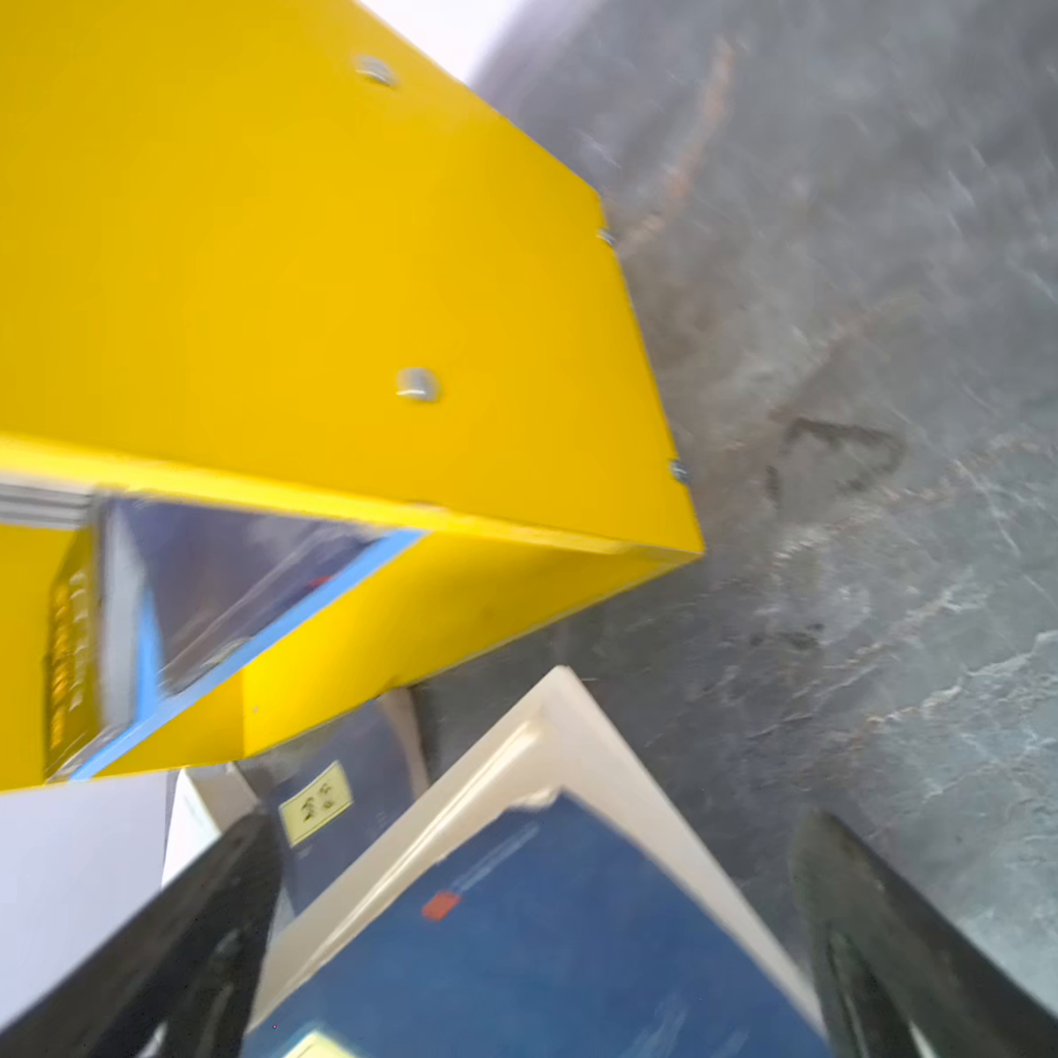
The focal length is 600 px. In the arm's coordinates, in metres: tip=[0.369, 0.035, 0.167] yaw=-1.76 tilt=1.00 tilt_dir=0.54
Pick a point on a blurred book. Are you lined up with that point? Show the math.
Blurred book: pixel (227, 567)
Going straight down, the gripper lands at: (861, 742)
Error right in the picture ~ -0.163 m
Error up in the picture ~ 0.056 m
Picture right, in the arm's axes = (cos(yaw), sin(yaw)) = (cos(-1.76), sin(-1.76)) = (-0.188, -0.982)
Picture up, in the arm's axes = (-sin(yaw), cos(yaw)) = (0.982, -0.188)
Move = error right * picture right + error up * picture up = -0.163 * (-0.188, -0.982) + 0.056 * (0.982, -0.188) = (0.086, 0.150) m
New position = tip + move = (0.369, 0.035) + (0.086, 0.150) = (0.455, 0.185) m
Length of the move = sqrt(0.086**2 + 0.150**2) = 0.173 m
Lined up (within 0.02 m)? 0.173 >= 0.02, so no
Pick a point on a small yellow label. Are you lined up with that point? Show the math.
Small yellow label: pixel (316, 799)
Going straight down, the gripper lands at: (861, 742)
Error right in the picture ~ -0.376 m
Error up in the picture ~ -0.073 m
Picture right, in the arm's axes = (cos(yaw), sin(yaw)) = (cos(-1.76), sin(-1.76)) = (-0.188, -0.982)
Picture up, in the arm's axes = (-sin(yaw), cos(yaw)) = (0.982, -0.188)
Move = error right * picture right + error up * picture up = -0.376 * (-0.188, -0.982) + (-0.073) * (0.982, -0.188) = (-0.001, 0.383) m
New position = tip + move = (0.369, 0.035) + (-0.001, 0.383) = (0.368, 0.418) m
Length of the move = sqrt((-0.001)**2 + 0.383**2) = 0.383 m
Lined up (within 0.02 m)? 0.383 >= 0.02, so no
